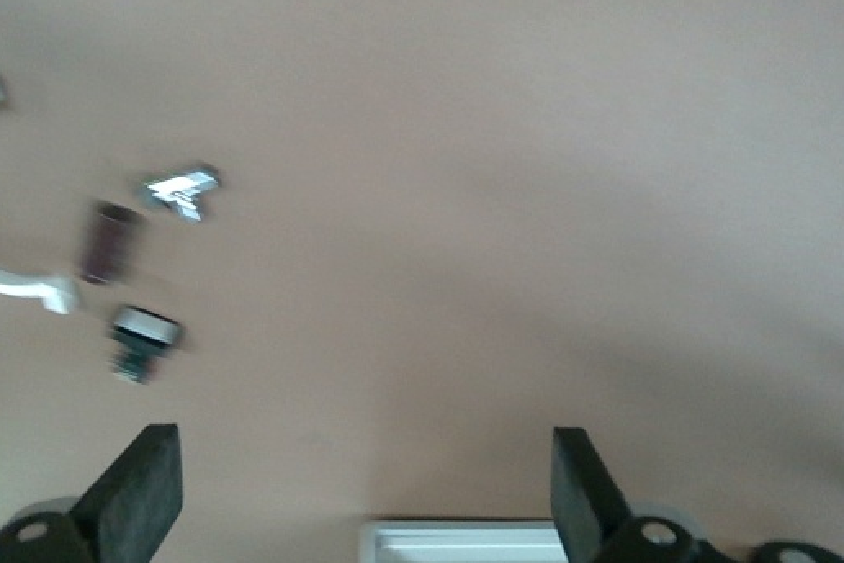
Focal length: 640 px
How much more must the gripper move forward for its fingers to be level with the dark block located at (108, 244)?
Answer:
It's 341 millimeters.
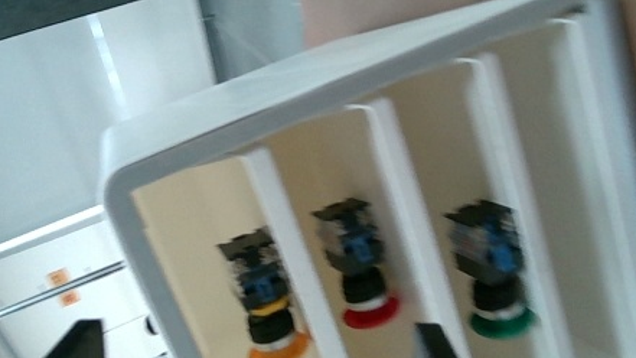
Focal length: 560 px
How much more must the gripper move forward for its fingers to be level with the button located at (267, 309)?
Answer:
It's 154 millimeters.
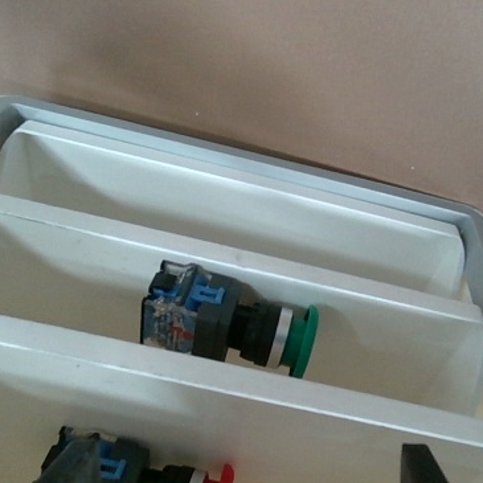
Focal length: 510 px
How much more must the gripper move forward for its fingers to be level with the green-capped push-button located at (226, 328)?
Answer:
It's 65 millimeters.
